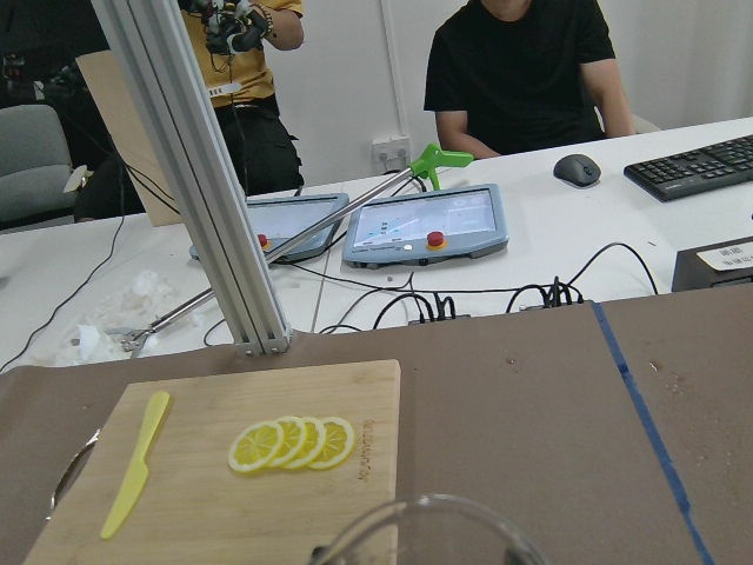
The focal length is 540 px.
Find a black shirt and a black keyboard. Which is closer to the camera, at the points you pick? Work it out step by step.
Black shirt: at (511, 73), depth ≈ 144.6 cm
Black keyboard: at (712, 167), depth ≈ 101.6 cm
Compare the depths: 101.6 < 144.6
Closer to the camera: black keyboard
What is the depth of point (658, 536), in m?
0.42
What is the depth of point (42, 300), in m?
1.11
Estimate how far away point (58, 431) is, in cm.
63.6
